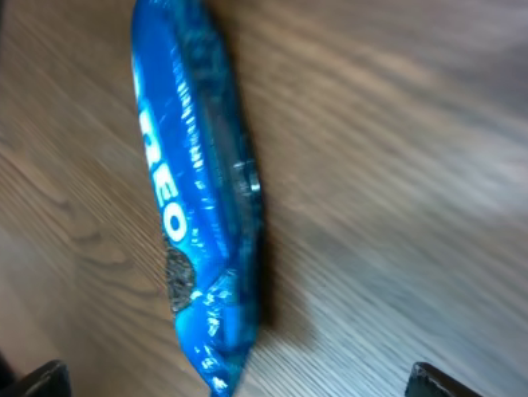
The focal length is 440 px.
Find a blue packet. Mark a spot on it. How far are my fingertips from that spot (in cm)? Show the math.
Where the fingertips would meet: pixel (235, 385), depth ≈ 9.5 cm
Blue packet: pixel (205, 183), depth ≈ 17.6 cm
Forward = object depth - fingertip depth = 17.6 - 9.5 = 8.1 cm
Right of the fingertips ≈ -1.2 cm
Down from the fingertips ≈ -5.2 cm
Straight-line distance = √(forward² + right² + down²) = √(8.1² + (-1.2)² + (-5.2)²) = 9.7 cm
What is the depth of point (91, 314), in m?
0.304
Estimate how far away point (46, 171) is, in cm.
31.3
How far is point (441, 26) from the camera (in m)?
0.151
